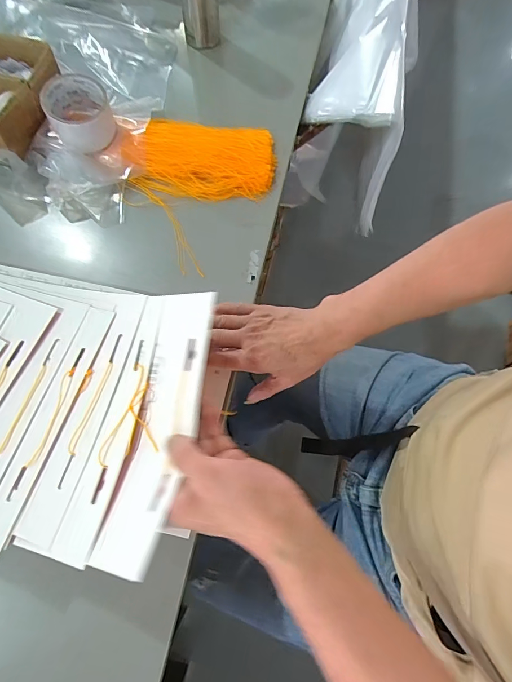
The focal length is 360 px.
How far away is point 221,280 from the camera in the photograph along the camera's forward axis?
1.573 feet

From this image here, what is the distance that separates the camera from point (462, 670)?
339 mm

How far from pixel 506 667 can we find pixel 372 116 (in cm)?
61.4

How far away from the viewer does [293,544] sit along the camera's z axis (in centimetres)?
24.7

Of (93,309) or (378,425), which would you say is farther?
(378,425)

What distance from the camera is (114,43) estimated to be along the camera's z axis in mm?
639

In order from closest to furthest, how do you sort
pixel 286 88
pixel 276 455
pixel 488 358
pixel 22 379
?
pixel 22 379 < pixel 286 88 < pixel 276 455 < pixel 488 358

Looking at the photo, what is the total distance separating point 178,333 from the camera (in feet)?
1.109

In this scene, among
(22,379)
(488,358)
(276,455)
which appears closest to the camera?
(22,379)

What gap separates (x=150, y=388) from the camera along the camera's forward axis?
13.14 inches

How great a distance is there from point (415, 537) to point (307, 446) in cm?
26.0

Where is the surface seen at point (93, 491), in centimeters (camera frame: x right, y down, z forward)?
(-13.6, 12.7, 30.4)

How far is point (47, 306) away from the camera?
386mm

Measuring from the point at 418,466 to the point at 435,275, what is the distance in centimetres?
18.0

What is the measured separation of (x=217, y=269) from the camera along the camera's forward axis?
48.3 centimetres

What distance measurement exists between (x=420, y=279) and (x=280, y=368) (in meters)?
0.163

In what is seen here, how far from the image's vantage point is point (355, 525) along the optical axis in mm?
446

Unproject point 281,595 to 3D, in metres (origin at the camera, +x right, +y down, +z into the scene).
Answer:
(0.018, 0.176, 0.250)

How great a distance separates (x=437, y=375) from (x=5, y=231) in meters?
0.628

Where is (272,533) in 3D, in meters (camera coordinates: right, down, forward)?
(0.011, 0.131, 0.247)

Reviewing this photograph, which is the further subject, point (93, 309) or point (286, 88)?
point (286, 88)

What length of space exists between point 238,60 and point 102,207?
1.232 feet

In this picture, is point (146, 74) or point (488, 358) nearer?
point (146, 74)
